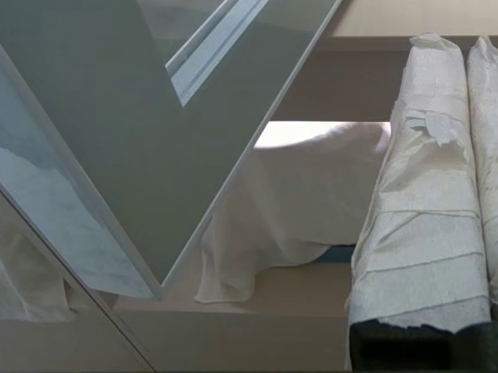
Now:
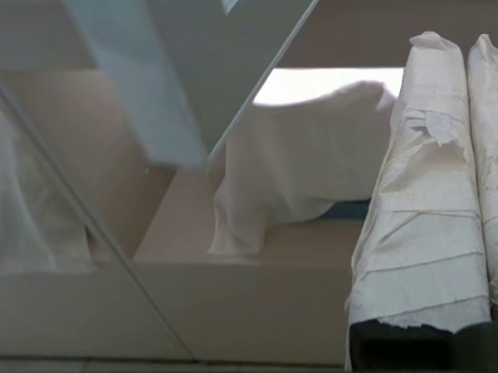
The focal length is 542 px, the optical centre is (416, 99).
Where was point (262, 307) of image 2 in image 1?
[254, 354]
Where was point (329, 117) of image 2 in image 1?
[323, 159]
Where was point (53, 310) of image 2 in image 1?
[31, 355]
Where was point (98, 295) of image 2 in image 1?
[78, 341]
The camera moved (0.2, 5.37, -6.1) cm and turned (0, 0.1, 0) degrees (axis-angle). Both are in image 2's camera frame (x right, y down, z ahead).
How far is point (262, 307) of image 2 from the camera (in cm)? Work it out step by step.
In image 1: (254, 354)
Lens distortion: small
Corrected for the turn = (254, 354) rotated by (0, -0.1, 0) degrees = (253, 354)
Parallax in y = 354 - 307 = 47 px
Pixels from centre = 354 - 99 = 255 px
Depth = (focal length * move down - pixels from centre * move ahead) / parallax = (542 * 5.37 - 255 * (-6.1)) / 47 = (2910.54 - (-1555.5)) / 47 = 4466.04 / 47 = 95.0 cm
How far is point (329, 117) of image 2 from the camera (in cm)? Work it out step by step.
In image 1: (323, 159)
Lens distortion: small
Corrected for the turn = (323, 159) rotated by (0, -0.1, 0) degrees = (322, 159)
Parallax in y = 159 - 117 = 42 px
Pixels from centre = 159 - 99 = 60 px
Depth = (focal length * move down - pixels from centre * move ahead) / parallax = (542 * 5.37 - 60 * (-6.1)) / 42 = (2910.54 - (-366)) / 42 = 3276.54 / 42 = 78.0 cm
